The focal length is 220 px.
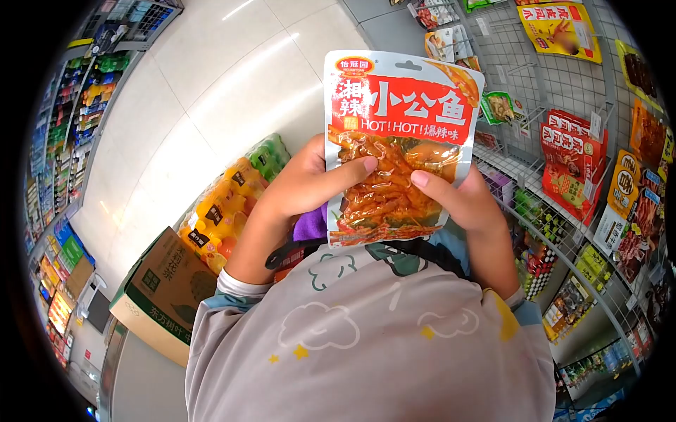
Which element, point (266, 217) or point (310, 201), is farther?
point (266, 217)

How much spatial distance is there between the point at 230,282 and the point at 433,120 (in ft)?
1.109

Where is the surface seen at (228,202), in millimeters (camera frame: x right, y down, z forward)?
(-357, -25, 541)

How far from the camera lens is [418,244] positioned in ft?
0.968

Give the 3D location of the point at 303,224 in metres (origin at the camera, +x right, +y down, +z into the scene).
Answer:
(-0.058, 0.015, 0.245)

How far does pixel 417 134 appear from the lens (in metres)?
0.192

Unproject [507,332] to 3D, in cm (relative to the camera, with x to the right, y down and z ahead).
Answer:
(18.9, 14.9, 18.3)

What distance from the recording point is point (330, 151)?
0.205 m

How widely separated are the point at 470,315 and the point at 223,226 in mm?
570

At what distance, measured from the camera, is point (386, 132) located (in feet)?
0.628

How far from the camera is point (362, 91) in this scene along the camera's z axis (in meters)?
0.170

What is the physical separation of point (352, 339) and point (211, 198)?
20.09 inches

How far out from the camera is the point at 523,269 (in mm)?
1066

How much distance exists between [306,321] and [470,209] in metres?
0.200

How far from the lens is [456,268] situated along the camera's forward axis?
0.280m

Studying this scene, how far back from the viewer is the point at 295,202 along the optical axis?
20.3 cm

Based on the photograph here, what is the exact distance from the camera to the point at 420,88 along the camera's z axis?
165 millimetres

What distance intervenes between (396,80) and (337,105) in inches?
2.33

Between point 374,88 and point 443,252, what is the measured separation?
231 mm

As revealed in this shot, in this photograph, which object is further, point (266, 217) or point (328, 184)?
point (266, 217)

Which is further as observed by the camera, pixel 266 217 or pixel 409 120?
pixel 266 217
